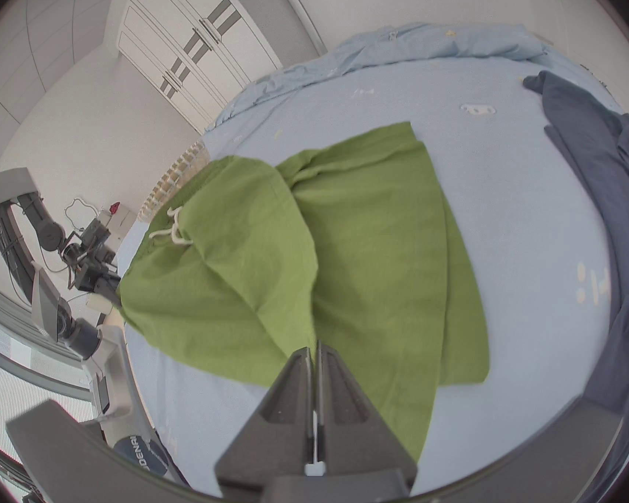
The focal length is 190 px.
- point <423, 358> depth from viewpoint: 93 mm
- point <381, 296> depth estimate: 126 mm
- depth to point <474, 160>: 148 mm
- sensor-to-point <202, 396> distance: 152 mm
